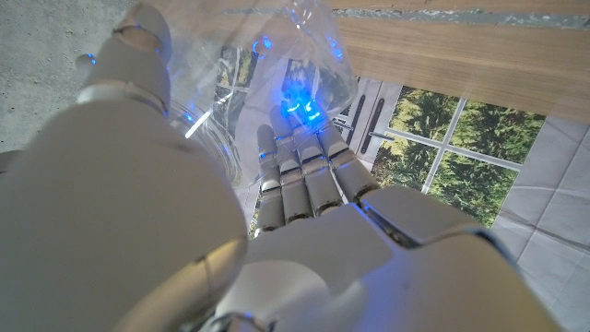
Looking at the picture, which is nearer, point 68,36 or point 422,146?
point 422,146

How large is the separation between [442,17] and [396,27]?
0.053 m

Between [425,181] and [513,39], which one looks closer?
[513,39]

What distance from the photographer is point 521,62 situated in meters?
0.228

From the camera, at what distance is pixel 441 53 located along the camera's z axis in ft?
0.880

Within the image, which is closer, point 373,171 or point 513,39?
point 513,39

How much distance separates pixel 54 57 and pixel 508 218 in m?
1.061

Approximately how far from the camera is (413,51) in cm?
28.9

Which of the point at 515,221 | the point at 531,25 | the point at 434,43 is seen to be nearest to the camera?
the point at 531,25

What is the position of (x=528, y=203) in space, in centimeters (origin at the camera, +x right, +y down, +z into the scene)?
(40.2, 5.0, 34.9)

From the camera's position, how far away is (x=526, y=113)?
0.351 m

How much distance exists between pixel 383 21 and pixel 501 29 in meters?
0.110

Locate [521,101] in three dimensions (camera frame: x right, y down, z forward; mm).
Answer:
(361, -99, 324)

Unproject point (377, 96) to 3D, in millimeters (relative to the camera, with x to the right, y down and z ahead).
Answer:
(203, -160, 483)

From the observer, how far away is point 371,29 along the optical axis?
27.4 centimetres

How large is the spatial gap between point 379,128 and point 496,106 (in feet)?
0.647

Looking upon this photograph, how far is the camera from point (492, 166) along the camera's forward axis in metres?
0.373

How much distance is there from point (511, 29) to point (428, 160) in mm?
274

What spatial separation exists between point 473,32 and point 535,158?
28.3 centimetres

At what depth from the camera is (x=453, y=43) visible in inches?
9.47

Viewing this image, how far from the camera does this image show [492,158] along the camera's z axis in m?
0.373

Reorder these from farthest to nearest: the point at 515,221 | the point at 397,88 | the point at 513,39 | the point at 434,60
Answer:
1. the point at 397,88
2. the point at 515,221
3. the point at 434,60
4. the point at 513,39

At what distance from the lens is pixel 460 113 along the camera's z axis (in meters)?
0.399
